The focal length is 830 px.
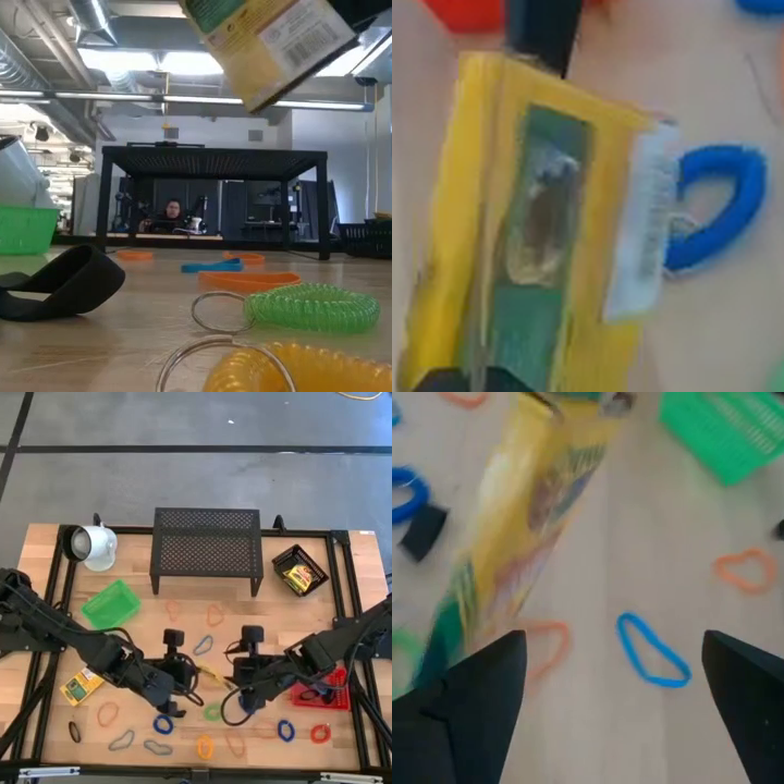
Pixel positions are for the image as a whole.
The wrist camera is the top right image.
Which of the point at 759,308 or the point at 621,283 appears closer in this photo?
the point at 621,283

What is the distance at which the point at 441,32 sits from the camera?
1.415ft

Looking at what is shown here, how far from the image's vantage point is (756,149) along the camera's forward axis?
0.353 meters

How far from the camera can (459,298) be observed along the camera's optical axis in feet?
0.369

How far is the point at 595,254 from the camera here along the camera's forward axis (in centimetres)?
14.5

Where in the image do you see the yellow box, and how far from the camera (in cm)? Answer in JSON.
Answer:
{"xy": [544, 237], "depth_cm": 13.4}

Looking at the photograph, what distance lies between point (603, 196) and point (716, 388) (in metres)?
0.184

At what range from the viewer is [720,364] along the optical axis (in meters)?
0.317

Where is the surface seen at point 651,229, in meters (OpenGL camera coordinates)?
(0.011, -0.006, -0.159)

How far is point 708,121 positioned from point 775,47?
0.045 m

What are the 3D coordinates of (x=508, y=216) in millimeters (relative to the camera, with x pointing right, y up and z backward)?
(-12, -3, -126)

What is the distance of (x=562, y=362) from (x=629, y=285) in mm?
22

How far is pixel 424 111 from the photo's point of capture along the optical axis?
1.331 feet

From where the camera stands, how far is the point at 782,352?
0.316 meters

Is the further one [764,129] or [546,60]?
[764,129]

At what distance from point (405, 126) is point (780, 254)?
0.594 ft

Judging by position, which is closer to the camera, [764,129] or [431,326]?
[431,326]

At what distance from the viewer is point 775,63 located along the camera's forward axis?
0.383 meters
